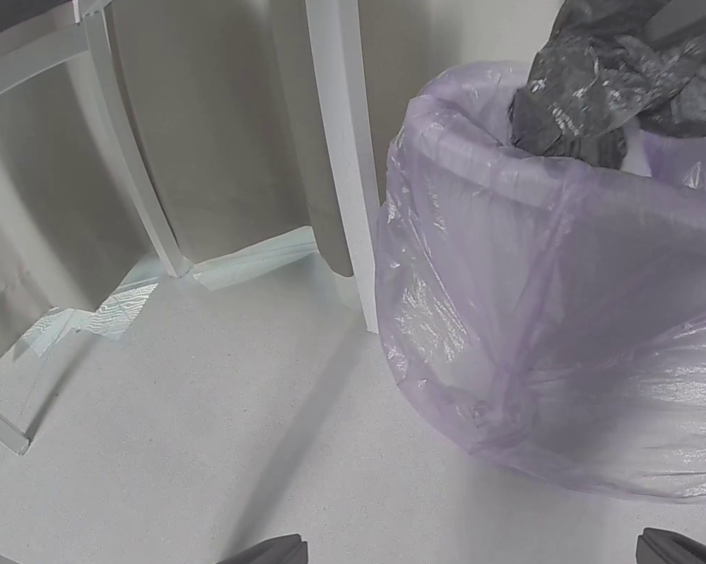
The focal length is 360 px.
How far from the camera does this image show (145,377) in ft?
1.408

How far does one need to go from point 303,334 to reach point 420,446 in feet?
0.642

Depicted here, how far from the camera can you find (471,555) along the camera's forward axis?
0.652 ft

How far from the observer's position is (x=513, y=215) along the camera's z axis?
107 mm

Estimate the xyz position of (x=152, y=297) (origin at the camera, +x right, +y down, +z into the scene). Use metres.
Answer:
(-0.316, 0.014, 0.569)

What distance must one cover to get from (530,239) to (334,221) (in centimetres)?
32.2

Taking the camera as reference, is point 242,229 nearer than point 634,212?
No

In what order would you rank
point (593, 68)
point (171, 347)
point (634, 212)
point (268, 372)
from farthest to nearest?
1. point (171, 347)
2. point (268, 372)
3. point (593, 68)
4. point (634, 212)

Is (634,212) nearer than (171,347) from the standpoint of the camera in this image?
Yes

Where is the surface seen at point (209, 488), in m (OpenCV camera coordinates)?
(-0.137, 0.173, 0.293)

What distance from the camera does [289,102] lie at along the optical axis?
0.367 m

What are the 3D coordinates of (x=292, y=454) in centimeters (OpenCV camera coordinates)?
(-5.9, 14.7, 30.1)

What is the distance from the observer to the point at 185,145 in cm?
45.8

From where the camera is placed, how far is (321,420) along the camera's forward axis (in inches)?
12.72

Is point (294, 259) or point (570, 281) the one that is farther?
point (294, 259)

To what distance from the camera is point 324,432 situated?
0.312 meters

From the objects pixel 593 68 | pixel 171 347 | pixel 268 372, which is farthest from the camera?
pixel 171 347

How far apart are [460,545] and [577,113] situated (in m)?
0.275

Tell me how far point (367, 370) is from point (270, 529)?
17.2 cm

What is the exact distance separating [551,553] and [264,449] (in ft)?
0.841

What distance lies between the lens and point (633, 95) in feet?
0.380

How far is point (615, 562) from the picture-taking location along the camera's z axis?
0.529ft

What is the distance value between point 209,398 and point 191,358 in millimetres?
77
